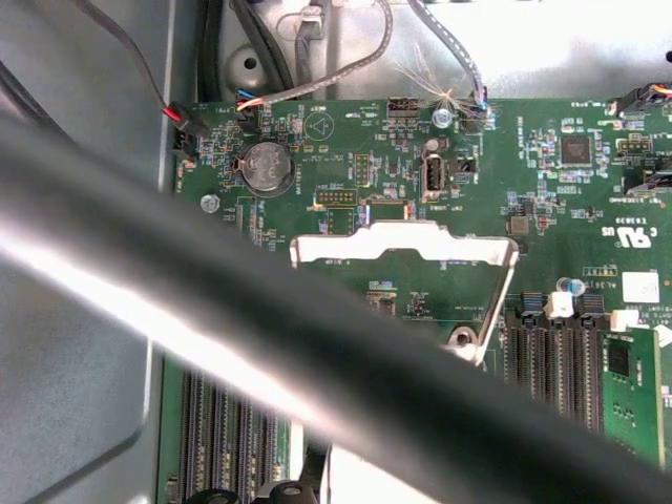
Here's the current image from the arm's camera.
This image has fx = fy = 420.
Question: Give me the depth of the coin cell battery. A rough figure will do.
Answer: About 7 inches.

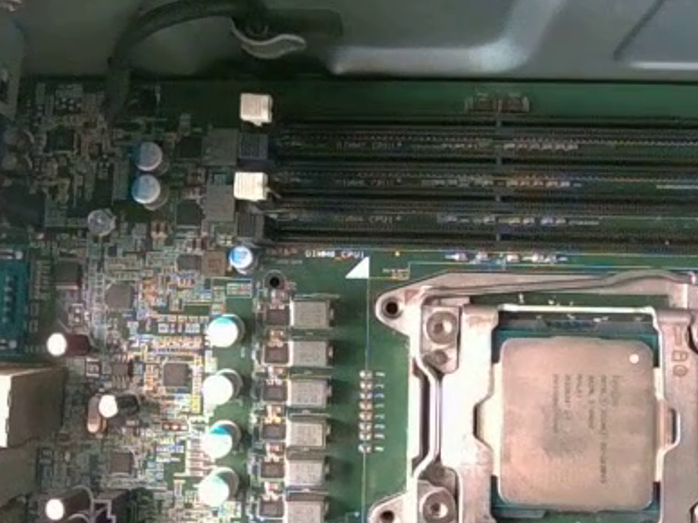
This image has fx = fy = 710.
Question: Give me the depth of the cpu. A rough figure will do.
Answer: About 7 inches.

